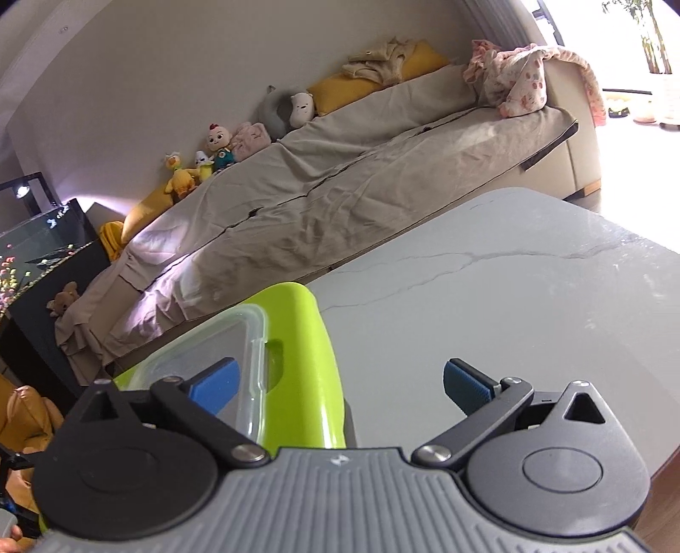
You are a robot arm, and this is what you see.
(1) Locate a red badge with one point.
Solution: I can't tell, because I don't see any red badge.
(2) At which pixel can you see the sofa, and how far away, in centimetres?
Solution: column 340, row 199, 101 centimeters
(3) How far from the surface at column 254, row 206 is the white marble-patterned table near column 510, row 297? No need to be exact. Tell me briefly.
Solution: Roughly 141 centimeters.
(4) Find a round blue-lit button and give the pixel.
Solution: I'd need a view that shows the round blue-lit button, and this one doesn't.
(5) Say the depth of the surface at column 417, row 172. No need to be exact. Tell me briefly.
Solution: That's 96 centimeters.
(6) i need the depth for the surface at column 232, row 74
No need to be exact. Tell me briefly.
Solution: The depth is 141 centimeters.
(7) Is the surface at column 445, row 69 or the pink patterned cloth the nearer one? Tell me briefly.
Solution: The nearer one is the pink patterned cloth.
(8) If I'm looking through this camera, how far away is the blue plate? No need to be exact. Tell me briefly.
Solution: I can't see the blue plate here.
